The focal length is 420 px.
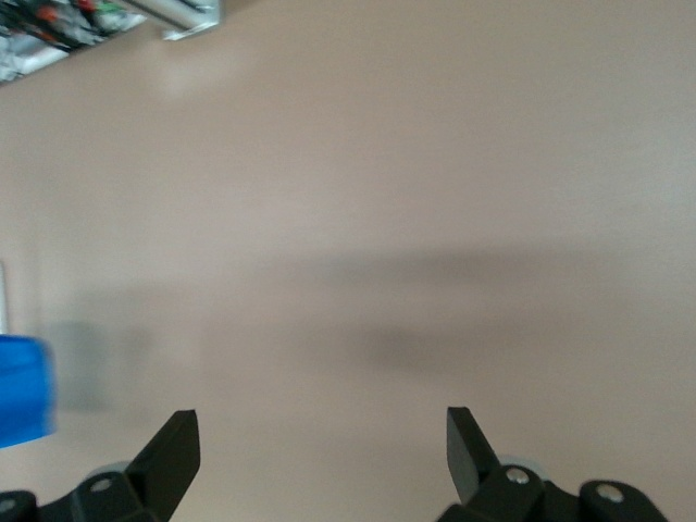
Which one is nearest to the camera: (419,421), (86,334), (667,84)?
(667,84)

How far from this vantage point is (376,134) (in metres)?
0.405

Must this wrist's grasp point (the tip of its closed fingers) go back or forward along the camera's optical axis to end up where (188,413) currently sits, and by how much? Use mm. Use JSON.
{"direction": "back", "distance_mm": 21}

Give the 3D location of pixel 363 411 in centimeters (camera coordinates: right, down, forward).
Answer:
(1.3, 15.3, 43.1)

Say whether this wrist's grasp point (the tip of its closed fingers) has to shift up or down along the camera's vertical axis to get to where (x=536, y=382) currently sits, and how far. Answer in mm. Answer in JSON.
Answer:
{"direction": "down", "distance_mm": 40}

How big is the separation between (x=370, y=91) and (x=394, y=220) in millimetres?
127

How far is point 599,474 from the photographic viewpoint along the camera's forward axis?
1.078ft

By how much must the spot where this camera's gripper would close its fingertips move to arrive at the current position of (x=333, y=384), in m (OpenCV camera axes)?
(-0.008, 0.070, 0.284)

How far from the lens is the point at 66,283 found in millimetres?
700

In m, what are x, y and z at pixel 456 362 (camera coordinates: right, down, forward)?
(0.095, 0.090, 0.380)

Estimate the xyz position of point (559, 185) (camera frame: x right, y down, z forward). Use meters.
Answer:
(0.165, -0.061, 0.331)

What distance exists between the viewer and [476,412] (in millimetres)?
374

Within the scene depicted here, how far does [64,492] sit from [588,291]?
0.897 metres

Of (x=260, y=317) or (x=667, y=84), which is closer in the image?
(x=667, y=84)

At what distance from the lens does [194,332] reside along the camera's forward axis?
0.550 metres

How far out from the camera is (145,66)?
565 mm

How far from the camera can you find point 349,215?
0.425 m

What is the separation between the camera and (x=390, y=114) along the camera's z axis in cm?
39.7

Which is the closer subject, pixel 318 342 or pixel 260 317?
pixel 318 342

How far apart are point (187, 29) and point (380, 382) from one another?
0.472 m

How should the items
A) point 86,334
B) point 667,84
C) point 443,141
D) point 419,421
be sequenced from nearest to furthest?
point 667,84
point 443,141
point 419,421
point 86,334

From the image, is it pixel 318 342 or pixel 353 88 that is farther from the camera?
pixel 318 342

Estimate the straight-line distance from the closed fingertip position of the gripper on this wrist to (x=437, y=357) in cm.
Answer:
24.4

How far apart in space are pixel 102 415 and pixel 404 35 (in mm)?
701

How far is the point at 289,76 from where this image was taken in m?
0.450

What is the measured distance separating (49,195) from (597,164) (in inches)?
31.63

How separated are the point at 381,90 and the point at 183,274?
13.52 inches
